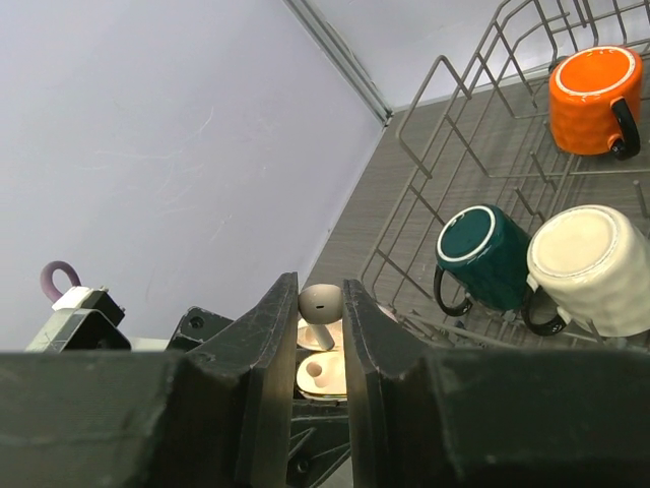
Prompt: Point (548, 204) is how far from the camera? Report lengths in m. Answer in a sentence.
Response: From the lens, point (548, 204) is about 0.493 m away.

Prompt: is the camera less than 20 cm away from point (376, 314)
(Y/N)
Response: Y

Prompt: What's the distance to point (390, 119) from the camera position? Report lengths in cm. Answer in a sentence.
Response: Looking through the camera, point (390, 119) is about 90.2 cm away.

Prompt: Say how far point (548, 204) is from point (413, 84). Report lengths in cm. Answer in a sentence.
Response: The distance of point (548, 204) from point (413, 84) is about 45.1 cm.

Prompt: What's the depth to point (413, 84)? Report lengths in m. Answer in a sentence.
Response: In this image, the depth of point (413, 84) is roughly 0.831 m.

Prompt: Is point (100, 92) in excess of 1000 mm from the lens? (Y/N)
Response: N

